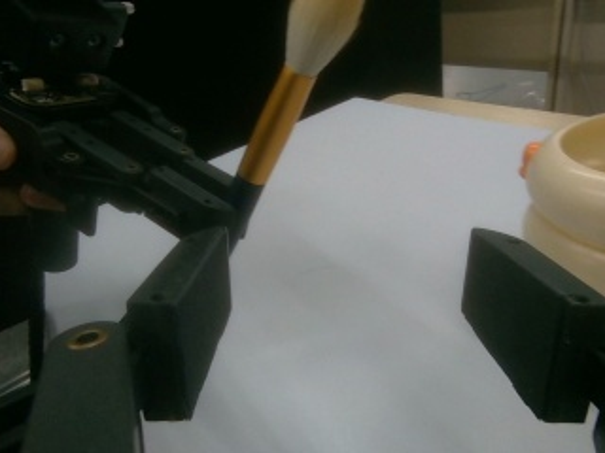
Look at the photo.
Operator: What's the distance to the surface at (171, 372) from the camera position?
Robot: 2.9 in or so.
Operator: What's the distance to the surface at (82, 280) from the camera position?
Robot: 14.7 in or so.
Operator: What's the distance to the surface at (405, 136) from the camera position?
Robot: 19.3 in or so.
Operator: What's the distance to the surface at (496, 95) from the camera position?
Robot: 89.4 in or so.
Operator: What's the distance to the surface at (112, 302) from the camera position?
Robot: 13.3 in or so.
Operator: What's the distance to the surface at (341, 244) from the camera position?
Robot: 13.3 in or so.
